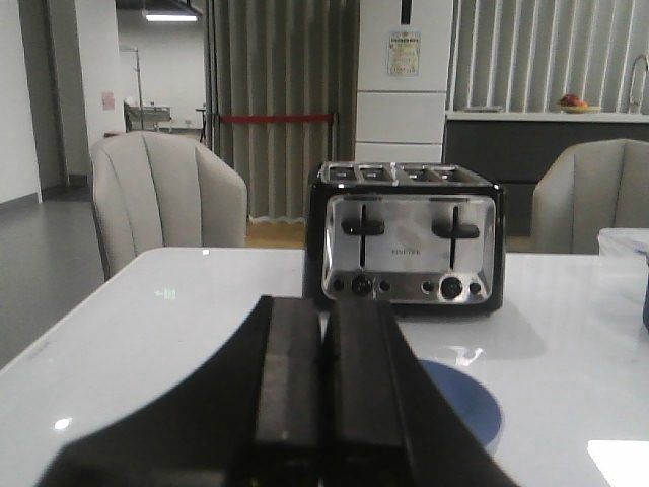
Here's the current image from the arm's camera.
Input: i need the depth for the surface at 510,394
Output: About 49.2 cm.
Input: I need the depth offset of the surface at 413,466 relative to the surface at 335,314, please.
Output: About -4.3 cm.
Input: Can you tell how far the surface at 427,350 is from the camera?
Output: About 57.5 cm.
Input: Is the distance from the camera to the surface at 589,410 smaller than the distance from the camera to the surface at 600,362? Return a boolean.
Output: True
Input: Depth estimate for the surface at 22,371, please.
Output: About 51.5 cm.
